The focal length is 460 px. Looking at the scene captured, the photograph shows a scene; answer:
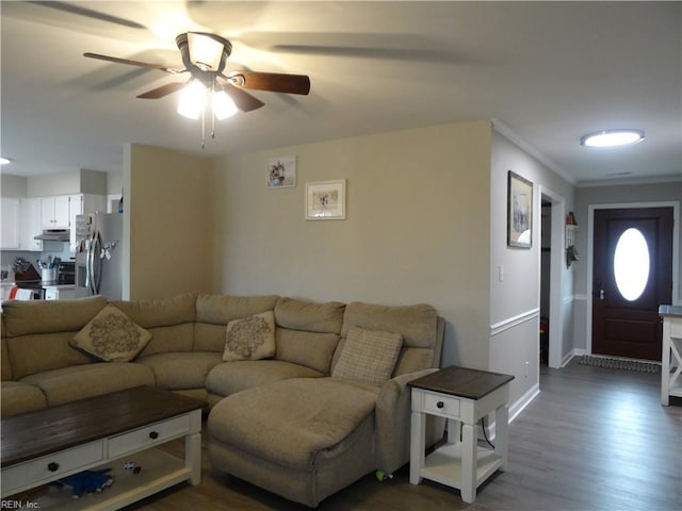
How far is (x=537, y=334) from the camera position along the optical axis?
4637mm

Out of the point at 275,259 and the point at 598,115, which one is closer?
the point at 598,115

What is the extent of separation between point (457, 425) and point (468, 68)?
2344mm

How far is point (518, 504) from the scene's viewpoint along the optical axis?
2570 millimetres

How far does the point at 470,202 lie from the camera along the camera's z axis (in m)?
3.44

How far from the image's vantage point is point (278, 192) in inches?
180

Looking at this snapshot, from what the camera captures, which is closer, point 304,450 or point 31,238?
point 304,450

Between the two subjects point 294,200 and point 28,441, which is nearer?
point 28,441

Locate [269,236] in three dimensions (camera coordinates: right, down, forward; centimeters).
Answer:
(-73, -19, 463)

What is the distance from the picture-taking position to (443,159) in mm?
3555

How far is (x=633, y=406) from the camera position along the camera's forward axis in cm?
430

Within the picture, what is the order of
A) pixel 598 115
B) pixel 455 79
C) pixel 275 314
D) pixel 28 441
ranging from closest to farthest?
1. pixel 28 441
2. pixel 455 79
3. pixel 598 115
4. pixel 275 314

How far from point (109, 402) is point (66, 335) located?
3.74 feet

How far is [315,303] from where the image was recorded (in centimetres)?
407

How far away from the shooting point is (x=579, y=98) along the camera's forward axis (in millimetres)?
2889

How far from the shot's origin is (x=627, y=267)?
6.13m

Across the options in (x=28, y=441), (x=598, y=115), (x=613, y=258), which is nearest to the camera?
(x=28, y=441)

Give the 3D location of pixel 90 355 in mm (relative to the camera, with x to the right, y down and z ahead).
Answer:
(-1949, 774, 3562)

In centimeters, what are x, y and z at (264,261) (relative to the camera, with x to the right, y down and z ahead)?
(-77, 6, 466)

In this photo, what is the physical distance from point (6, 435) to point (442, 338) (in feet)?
8.81

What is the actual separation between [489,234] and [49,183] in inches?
231

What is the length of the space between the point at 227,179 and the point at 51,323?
7.26 feet

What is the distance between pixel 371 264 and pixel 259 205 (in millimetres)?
1478
